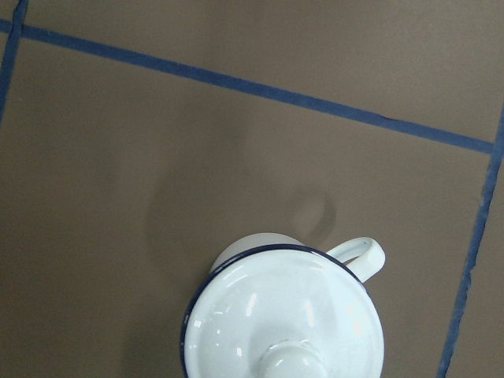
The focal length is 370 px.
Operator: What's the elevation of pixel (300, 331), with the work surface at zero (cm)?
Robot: 11.6 centimetres.
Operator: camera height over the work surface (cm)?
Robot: 28.8 centimetres.
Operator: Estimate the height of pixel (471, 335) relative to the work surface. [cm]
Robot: 0.0 centimetres.
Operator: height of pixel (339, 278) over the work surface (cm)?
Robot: 10.8 centimetres.
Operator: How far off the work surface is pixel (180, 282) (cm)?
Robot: 0.0 centimetres.
